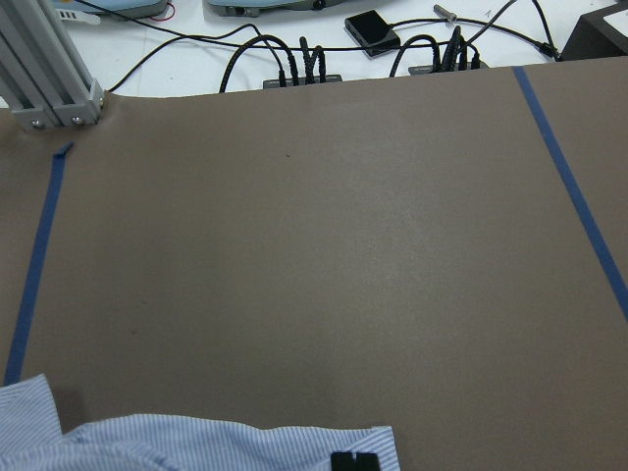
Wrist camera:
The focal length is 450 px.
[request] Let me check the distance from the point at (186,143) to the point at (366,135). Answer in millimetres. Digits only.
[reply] 150
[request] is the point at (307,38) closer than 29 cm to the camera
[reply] No
